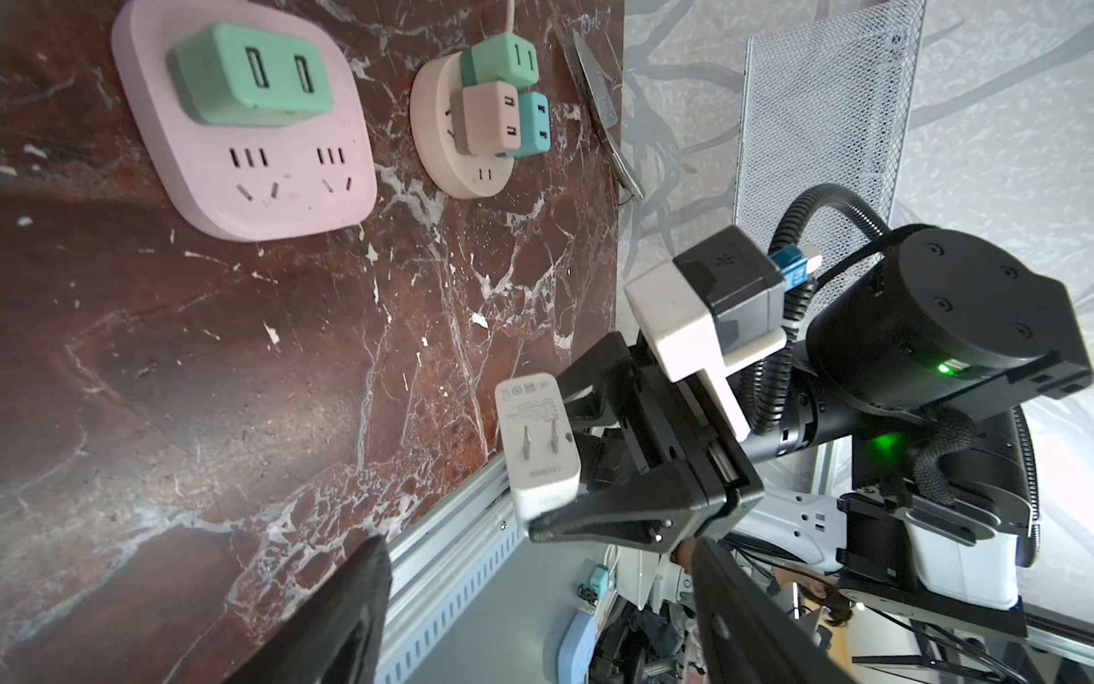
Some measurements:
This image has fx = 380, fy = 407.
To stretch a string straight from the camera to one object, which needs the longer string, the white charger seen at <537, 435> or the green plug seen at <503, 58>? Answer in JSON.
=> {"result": "the green plug"}
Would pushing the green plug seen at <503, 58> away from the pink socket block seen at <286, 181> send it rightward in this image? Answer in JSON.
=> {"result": "yes"}
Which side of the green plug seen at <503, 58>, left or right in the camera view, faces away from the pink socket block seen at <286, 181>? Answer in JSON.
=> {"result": "right"}
